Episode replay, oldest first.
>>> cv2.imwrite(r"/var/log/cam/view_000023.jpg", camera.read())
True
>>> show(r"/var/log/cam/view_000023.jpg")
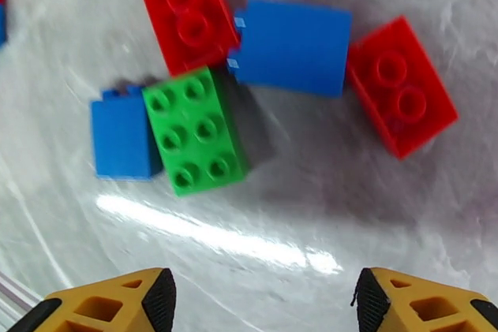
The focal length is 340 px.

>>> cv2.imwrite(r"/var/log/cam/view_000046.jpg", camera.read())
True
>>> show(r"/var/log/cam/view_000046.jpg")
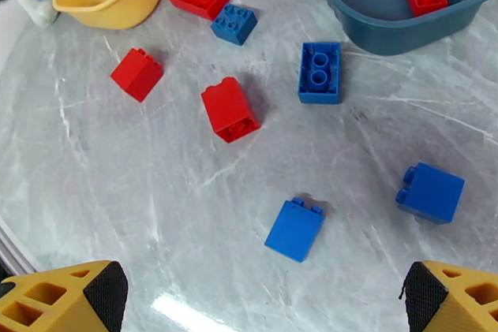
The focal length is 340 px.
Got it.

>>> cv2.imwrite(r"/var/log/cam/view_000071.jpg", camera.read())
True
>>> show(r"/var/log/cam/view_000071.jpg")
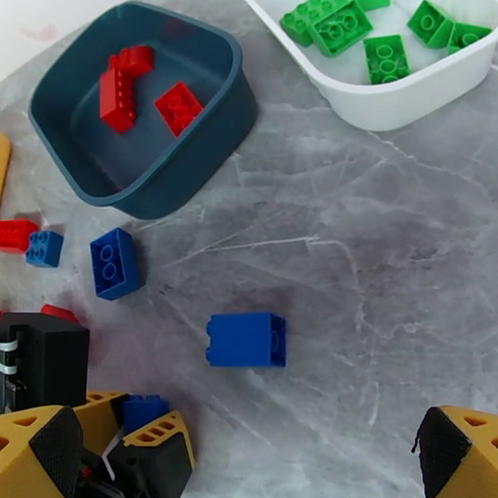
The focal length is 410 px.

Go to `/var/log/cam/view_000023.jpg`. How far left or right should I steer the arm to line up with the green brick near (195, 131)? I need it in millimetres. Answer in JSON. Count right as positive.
{"right_mm": -29}
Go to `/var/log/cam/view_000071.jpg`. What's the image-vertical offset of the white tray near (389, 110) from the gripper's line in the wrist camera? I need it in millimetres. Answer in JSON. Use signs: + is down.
{"down_mm": -47}
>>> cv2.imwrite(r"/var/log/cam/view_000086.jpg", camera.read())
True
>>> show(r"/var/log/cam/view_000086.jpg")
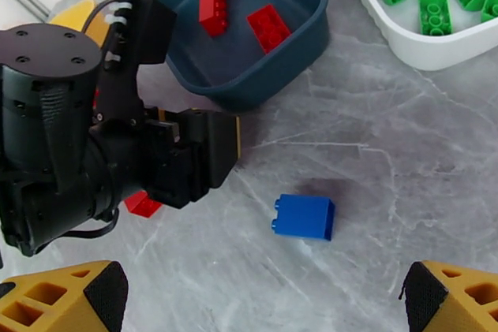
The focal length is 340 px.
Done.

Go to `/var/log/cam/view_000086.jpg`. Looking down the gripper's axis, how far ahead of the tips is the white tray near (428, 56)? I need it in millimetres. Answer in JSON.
{"result_mm": 186}
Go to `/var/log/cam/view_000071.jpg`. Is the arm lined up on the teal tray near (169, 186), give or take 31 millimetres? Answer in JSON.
{"result": false}
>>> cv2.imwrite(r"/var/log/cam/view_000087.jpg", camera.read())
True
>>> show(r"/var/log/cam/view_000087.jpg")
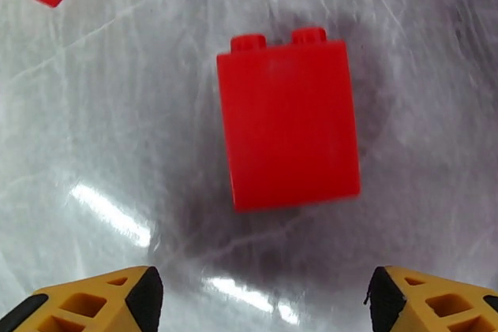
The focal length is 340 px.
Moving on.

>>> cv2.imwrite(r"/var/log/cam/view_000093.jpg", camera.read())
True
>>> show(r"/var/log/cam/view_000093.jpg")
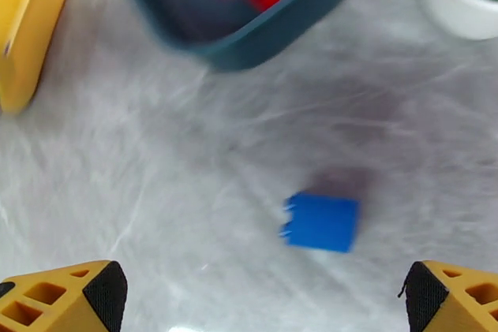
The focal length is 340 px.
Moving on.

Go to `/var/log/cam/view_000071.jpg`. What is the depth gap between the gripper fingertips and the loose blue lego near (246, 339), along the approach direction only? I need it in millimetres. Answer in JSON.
{"result_mm": 119}
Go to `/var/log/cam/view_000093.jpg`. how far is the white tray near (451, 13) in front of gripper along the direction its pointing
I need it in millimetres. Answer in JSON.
{"result_mm": 143}
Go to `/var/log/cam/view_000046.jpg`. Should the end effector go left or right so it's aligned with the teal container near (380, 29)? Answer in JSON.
{"result": "right"}
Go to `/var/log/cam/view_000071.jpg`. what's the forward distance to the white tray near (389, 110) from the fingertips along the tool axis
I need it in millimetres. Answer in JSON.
{"result_mm": 187}
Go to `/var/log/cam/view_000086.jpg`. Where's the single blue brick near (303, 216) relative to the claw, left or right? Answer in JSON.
{"result": "right"}
